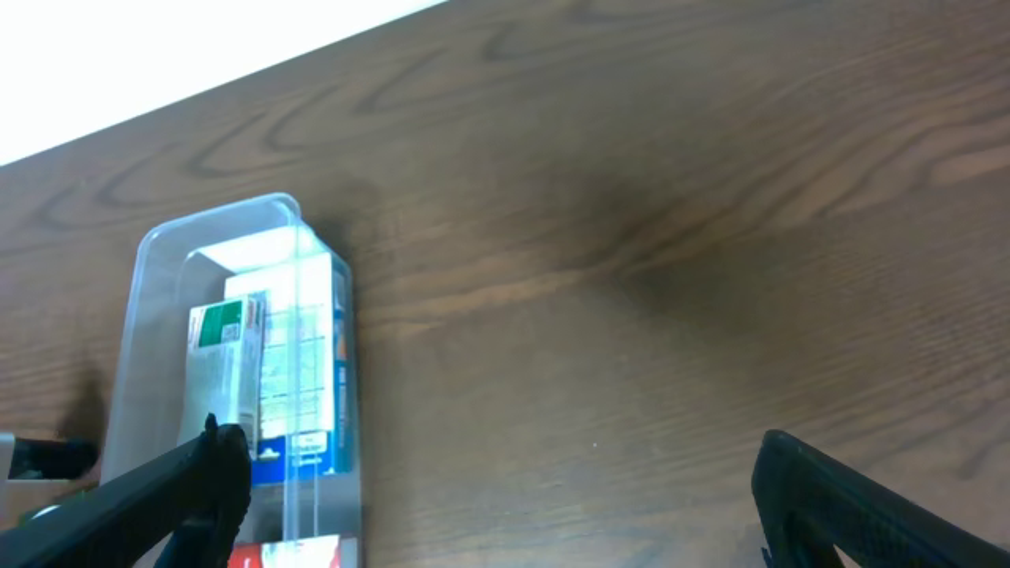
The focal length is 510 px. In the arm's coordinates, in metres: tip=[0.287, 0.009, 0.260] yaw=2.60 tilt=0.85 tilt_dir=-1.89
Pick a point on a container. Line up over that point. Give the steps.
Container: pixel (243, 237)
Spot straight below the gripper: (603, 488)
Error right in the picture ~ -0.254 m
Error up in the picture ~ 0.178 m
Picture right, in the arm's axes = (cos(yaw), sin(yaw)) = (cos(2.60), sin(2.60)) = (-0.857, 0.516)
Picture up, in the arm's axes = (-sin(yaw), cos(yaw)) = (-0.516, -0.857)
Move = error right * picture right + error up * picture up = -0.254 * (-0.857, 0.516) + 0.178 * (-0.516, -0.857) = (0.126, -0.284) m
New position = tip + move = (0.287, 0.009) + (0.126, -0.284) = (0.413, -0.275) m
Distance to move = sqrt(0.126**2 + (-0.284)**2) = 0.311 m
Lined up already (within 0.02 m)? 0.311 >= 0.02, so no
